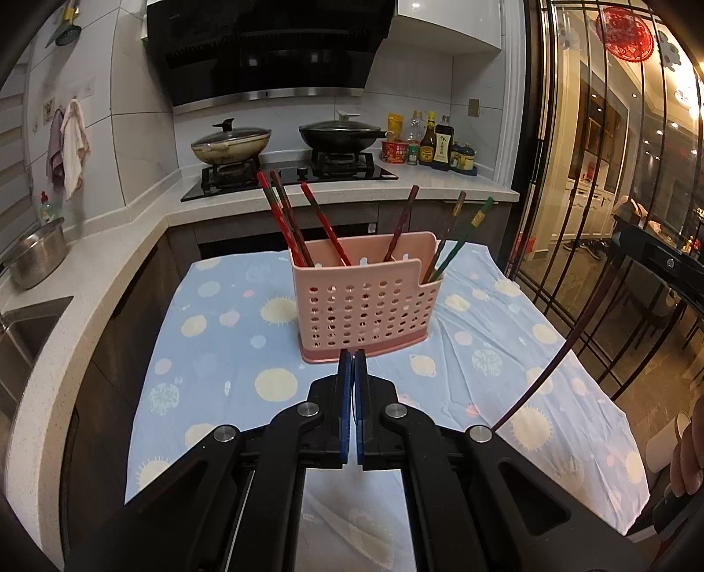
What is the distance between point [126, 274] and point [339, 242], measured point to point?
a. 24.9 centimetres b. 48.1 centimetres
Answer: b
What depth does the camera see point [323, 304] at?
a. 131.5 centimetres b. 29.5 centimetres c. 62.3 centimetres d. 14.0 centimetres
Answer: b
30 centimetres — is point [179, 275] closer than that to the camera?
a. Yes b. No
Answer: b
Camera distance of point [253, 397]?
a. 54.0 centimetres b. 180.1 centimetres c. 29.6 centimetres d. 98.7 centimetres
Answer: c
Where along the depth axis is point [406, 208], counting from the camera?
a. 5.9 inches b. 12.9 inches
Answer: b
